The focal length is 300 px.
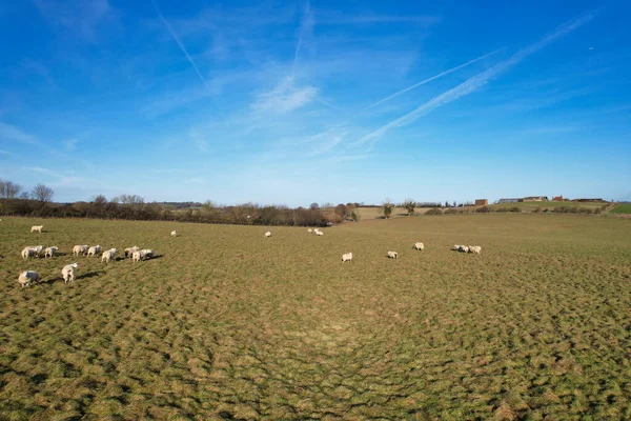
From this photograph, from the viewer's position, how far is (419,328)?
11766 mm

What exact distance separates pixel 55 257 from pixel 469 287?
1023 inches

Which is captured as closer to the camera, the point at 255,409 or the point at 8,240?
the point at 255,409

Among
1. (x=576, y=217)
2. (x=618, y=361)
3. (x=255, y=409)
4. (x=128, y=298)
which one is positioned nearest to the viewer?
(x=255, y=409)

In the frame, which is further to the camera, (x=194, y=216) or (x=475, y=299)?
(x=194, y=216)

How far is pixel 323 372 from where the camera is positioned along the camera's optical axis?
890 cm

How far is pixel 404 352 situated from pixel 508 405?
340 cm

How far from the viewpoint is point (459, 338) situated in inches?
423

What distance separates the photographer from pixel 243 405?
7027 mm

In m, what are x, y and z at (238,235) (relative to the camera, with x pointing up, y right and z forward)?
(-3.44, -10.77, 41.91)

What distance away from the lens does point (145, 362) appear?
27.8 feet

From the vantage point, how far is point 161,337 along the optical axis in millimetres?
10133

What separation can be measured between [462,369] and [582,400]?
8.47ft

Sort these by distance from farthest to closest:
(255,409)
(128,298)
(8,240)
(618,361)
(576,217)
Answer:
(576,217) → (8,240) → (128,298) → (618,361) → (255,409)

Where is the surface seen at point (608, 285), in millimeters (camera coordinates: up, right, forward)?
(-4327, 16856, 17312)

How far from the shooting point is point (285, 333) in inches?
452

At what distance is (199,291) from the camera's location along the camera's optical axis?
15.4 meters

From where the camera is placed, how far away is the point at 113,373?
783 cm

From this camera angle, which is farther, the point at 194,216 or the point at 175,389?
the point at 194,216

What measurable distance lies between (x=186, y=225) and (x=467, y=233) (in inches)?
2135

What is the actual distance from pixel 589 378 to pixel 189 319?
12.8 m

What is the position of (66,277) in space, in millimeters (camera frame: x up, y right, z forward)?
(-3271, -12182, 14734)

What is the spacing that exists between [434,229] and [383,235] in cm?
2242
